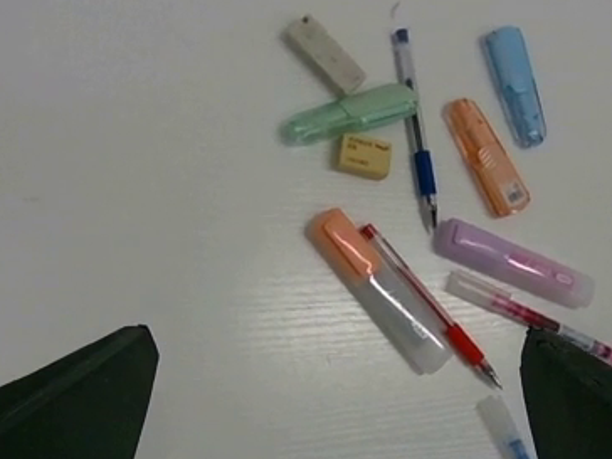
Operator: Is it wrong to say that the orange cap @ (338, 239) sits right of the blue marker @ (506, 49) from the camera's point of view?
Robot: yes
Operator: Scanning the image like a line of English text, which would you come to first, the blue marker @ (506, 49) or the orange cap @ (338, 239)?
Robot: the orange cap
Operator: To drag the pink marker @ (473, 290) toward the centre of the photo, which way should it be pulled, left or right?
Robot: left
